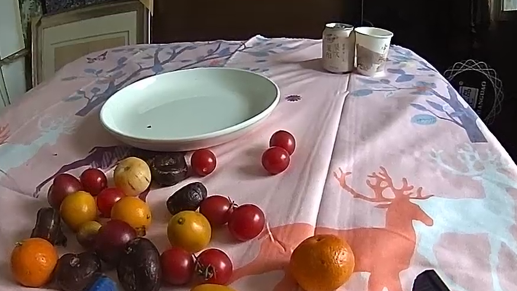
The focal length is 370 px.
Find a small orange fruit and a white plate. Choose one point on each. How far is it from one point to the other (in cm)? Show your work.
Small orange fruit: pixel (322, 262), depth ≈ 24.9 cm
White plate: pixel (183, 109), depth ≈ 53.6 cm
Gap in the image plane ≈ 22.8 cm
Depth gap = 53.6 − 24.9 = 28.7 cm
Total distance = √(gap in the image plane² + depth gap²) = √(22.8² + 28.7²) = 36.7 cm
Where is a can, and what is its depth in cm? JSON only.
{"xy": [339, 35], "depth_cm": 64.2}
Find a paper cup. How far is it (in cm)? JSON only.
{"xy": [371, 40], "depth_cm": 62.0}
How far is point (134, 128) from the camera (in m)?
0.49
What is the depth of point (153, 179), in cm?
39.5
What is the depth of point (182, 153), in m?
0.41
